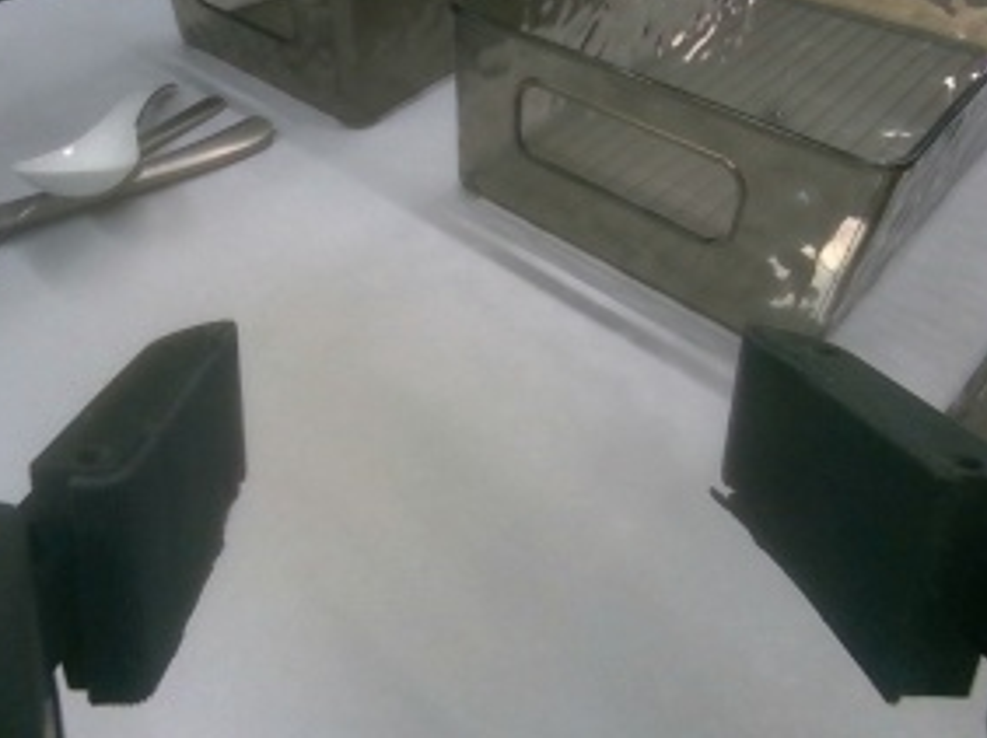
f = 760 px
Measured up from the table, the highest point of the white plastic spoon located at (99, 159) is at 1.1 inches.
